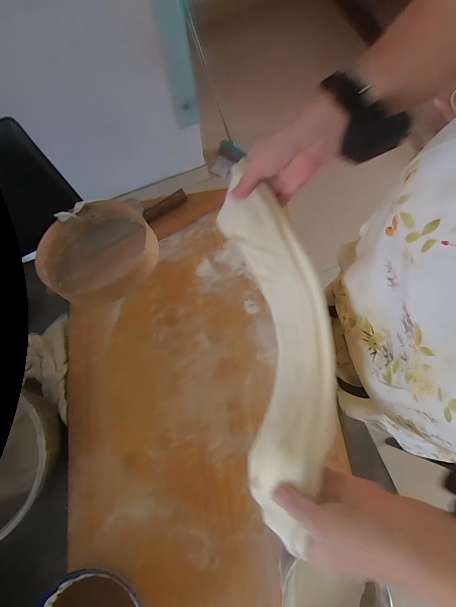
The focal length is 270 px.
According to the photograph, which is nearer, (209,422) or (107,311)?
(209,422)

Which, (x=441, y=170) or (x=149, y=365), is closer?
(x=441, y=170)

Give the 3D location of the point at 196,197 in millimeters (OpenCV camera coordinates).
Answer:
(-76, -254, 639)

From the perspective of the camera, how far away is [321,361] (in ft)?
1.164

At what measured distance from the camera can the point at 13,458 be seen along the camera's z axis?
532 millimetres

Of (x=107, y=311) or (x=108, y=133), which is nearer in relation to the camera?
(x=107, y=311)

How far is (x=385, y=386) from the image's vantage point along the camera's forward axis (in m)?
0.281

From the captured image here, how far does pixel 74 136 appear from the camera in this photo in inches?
43.88

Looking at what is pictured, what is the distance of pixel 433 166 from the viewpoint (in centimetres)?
18.9

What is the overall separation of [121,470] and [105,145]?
1.253 m

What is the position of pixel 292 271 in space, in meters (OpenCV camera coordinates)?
(0.088, -0.044, 0.364)

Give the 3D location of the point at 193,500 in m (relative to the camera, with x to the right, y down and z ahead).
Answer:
(-0.064, 0.368, 0.496)

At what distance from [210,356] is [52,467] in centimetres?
34.1

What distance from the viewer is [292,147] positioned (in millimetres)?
313

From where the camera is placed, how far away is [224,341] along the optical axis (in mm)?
574

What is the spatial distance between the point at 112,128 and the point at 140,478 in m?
1.243

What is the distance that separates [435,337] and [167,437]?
0.485 meters

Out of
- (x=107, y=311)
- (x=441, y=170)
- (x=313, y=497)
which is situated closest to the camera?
(x=441, y=170)

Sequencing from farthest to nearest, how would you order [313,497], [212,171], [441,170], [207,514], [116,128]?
1. [212,171]
2. [116,128]
3. [207,514]
4. [313,497]
5. [441,170]

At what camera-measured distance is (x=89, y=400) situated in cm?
55.0

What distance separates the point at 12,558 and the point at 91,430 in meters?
0.287

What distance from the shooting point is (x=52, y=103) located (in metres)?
0.979

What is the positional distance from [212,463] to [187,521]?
10.8 cm
